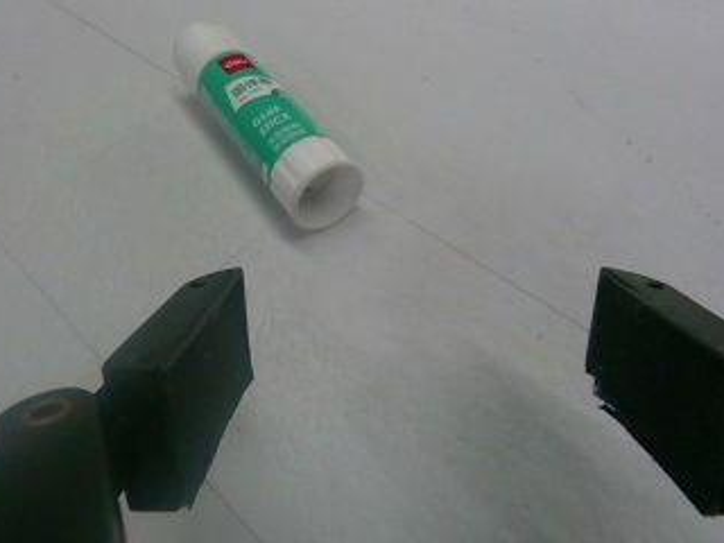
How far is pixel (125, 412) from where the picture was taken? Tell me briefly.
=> The depth is 66 mm.
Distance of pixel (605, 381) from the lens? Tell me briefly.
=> Maybe 91 mm.
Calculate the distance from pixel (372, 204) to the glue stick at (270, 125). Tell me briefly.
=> Roughly 41 mm.
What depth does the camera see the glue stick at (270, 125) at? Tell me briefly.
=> Depth: 153 mm.
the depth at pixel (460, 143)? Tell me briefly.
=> The depth is 177 mm.
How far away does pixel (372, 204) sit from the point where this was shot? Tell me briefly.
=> Depth: 165 mm.
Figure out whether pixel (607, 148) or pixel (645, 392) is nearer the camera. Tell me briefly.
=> That's pixel (645, 392).
